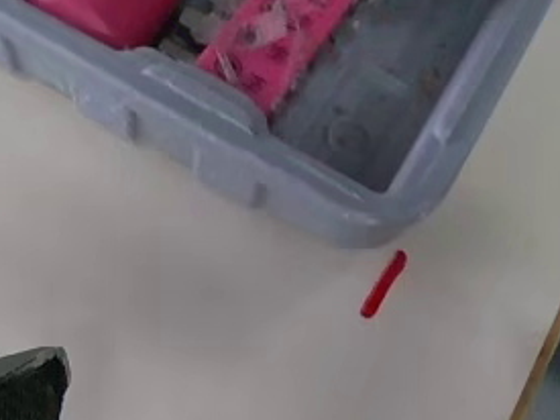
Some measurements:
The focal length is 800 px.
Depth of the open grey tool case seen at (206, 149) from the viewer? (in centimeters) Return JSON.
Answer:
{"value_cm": 13.6}
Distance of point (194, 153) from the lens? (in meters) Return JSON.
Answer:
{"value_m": 0.139}
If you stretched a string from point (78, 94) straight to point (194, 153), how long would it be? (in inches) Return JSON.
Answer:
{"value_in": 0.9}
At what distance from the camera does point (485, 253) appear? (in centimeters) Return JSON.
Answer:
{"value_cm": 14.9}
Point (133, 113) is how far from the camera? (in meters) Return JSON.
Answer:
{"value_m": 0.138}
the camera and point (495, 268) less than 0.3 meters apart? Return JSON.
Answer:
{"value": true}
